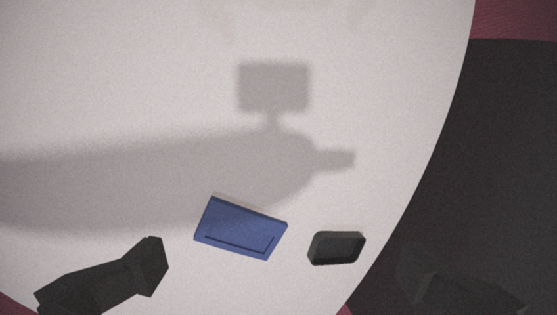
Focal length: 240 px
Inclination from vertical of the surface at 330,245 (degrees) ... 90
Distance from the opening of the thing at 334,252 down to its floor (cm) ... 1.3
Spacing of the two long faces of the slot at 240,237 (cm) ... 2.8
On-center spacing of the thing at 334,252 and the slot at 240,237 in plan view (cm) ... 13.6
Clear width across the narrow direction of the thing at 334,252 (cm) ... 4.2
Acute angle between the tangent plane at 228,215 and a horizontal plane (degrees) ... 0
